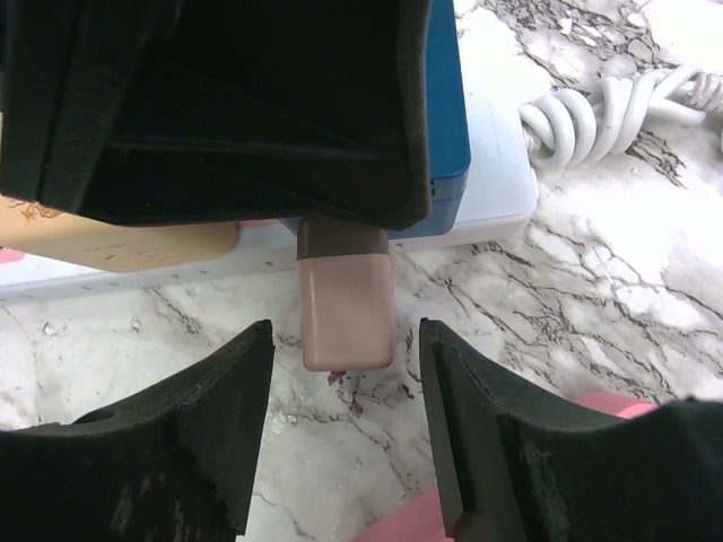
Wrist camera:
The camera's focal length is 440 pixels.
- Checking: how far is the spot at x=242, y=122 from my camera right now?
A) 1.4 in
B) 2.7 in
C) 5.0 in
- B) 2.7 in
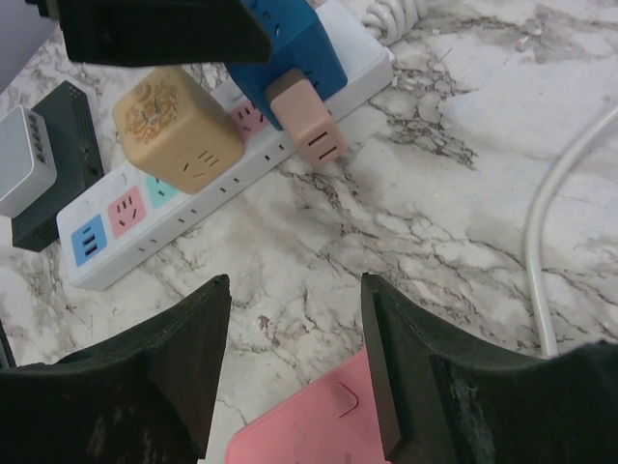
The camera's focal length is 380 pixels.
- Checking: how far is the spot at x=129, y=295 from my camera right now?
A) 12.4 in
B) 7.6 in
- A) 12.4 in
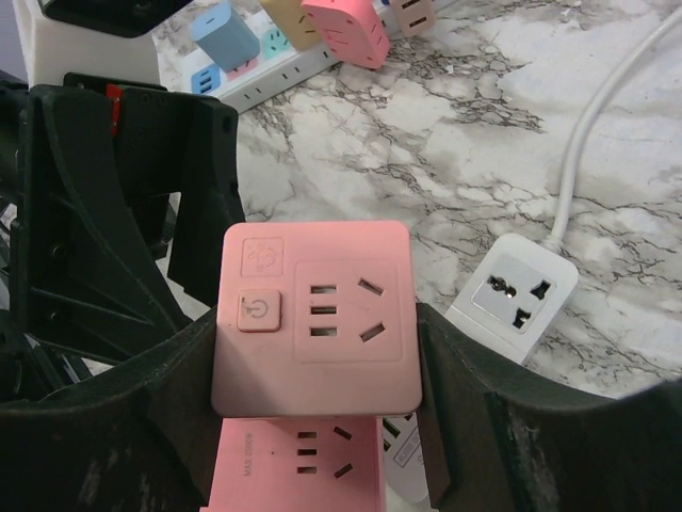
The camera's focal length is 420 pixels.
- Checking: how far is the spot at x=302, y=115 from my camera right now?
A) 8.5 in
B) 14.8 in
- B) 14.8 in
